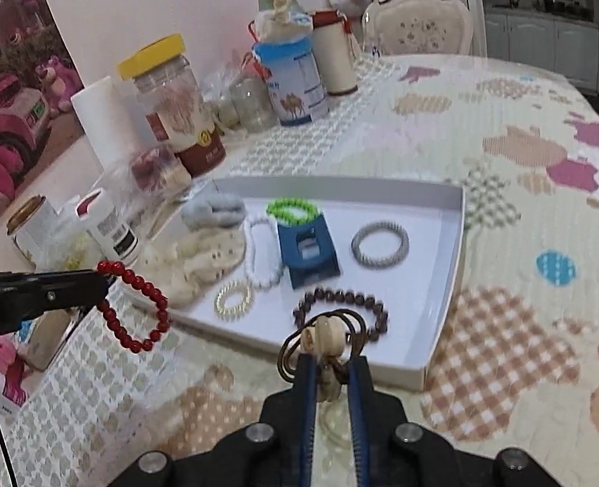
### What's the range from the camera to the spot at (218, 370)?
About 27.9cm from the camera.

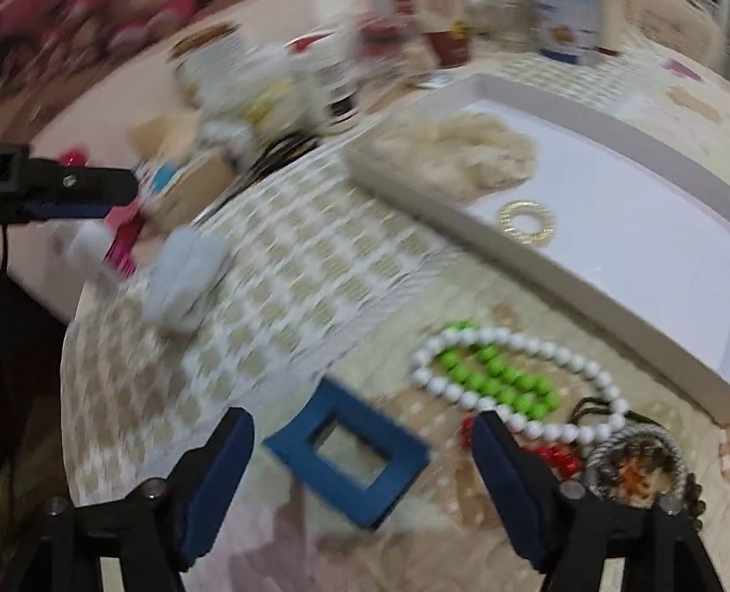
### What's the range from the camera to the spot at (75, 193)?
About 12.7cm from the camera.

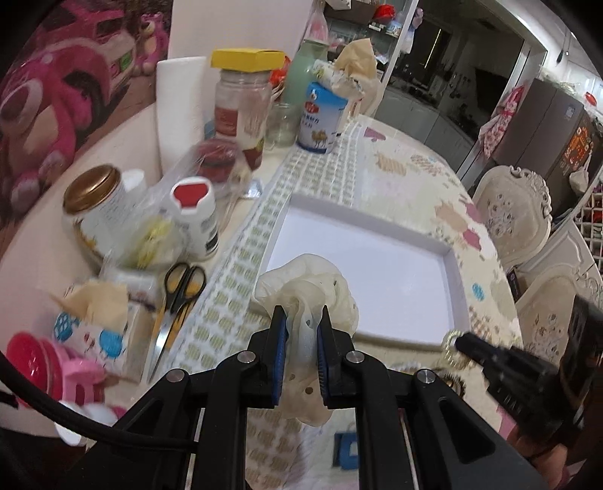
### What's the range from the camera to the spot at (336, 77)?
About 38.0cm from the camera.

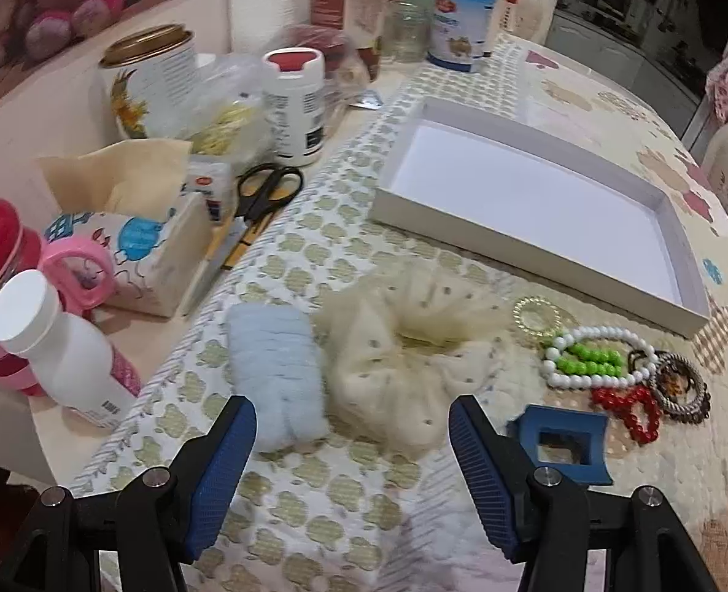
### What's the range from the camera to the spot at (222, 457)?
About 8.4cm from the camera.

